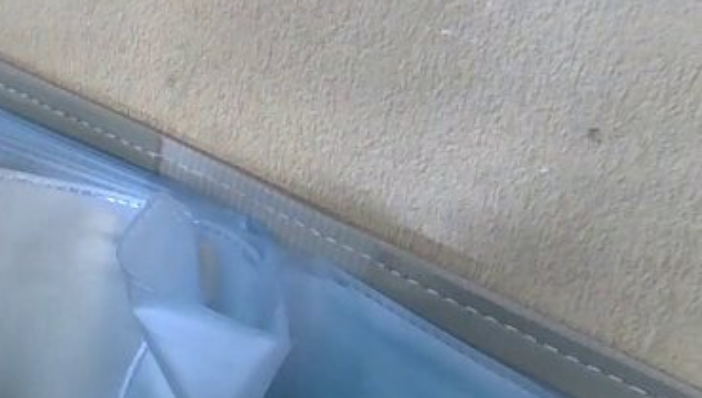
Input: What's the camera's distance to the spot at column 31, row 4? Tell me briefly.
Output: Maybe 15.2 cm.
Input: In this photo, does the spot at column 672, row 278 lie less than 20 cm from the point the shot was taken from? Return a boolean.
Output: True
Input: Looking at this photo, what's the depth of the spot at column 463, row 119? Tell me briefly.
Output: It's roughly 12.2 cm from the lens.
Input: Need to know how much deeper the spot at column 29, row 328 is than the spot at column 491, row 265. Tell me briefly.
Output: My estimate is 3.0 cm.
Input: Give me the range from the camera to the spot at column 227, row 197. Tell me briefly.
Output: Roughly 13.9 cm from the viewpoint.
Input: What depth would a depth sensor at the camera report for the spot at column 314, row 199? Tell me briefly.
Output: Around 13.4 cm.
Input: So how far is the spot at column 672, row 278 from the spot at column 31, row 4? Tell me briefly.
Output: Approximately 11.8 cm.
